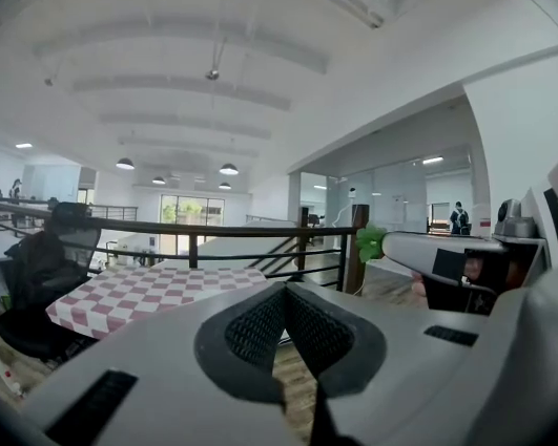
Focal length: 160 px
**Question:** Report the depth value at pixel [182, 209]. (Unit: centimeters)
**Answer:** It's 537.8 centimeters away.

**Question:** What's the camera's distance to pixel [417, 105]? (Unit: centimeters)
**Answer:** About 93.2 centimeters.

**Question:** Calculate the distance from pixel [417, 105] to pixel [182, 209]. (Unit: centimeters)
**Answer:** 663.2 centimeters

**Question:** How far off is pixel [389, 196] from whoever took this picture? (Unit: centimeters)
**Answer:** The camera is 305.5 centimeters from pixel [389, 196].

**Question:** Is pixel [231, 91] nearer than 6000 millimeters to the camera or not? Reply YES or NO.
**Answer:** YES.

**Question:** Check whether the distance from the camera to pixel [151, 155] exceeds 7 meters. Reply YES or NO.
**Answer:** NO.

